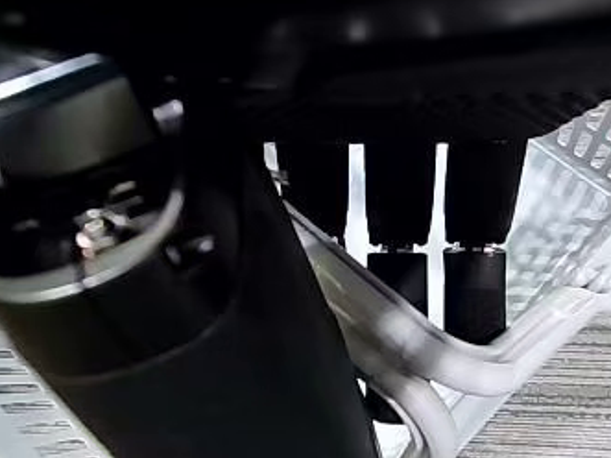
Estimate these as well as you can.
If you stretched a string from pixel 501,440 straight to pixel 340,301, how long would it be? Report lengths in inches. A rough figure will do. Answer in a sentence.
Going straight from pixel 501,440 to pixel 340,301 covers 19 in.

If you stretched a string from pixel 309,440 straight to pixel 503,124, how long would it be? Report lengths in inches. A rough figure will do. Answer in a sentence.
Going straight from pixel 309,440 to pixel 503,124 covers 2 in.

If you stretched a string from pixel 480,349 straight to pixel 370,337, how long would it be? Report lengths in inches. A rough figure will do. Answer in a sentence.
Going straight from pixel 480,349 to pixel 370,337 covers 1 in.

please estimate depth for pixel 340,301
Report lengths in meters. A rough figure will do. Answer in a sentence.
In this image, the depth of pixel 340,301 is roughly 0.10 m.

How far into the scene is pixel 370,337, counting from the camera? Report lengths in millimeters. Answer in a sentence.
From the lens, pixel 370,337 is about 102 mm away.

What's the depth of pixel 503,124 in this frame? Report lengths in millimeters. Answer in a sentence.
From the viewpoint of this photo, pixel 503,124 is 76 mm away.

